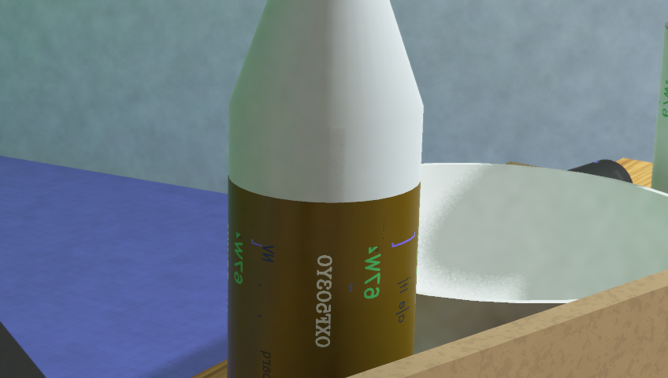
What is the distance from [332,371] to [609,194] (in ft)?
0.825

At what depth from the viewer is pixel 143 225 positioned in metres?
3.366

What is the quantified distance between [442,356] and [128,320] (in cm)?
240.7

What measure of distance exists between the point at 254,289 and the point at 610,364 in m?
0.120

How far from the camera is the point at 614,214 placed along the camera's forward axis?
0.677 meters

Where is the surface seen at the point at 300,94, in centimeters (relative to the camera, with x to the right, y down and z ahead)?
(-1.0, -2.8, 44.7)

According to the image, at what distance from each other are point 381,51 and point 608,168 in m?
0.394

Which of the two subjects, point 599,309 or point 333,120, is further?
point 599,309

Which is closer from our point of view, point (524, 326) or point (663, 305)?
point (524, 326)

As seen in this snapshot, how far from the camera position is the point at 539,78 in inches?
126.11

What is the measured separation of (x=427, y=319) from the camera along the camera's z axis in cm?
53.6

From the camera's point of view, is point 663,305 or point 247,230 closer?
point 247,230

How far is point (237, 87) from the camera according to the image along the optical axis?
46.6cm

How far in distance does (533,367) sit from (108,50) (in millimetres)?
3289

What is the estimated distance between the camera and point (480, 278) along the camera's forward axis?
2.256 feet

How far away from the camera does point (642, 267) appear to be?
0.657 m

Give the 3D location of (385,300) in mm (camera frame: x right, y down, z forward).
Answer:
(16, 34, 468)

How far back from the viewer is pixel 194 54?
357.2 cm

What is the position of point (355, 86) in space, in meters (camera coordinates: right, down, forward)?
(0.006, -0.030, 0.448)

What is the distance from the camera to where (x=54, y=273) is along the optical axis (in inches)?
119.94

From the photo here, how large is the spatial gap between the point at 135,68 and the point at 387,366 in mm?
3274
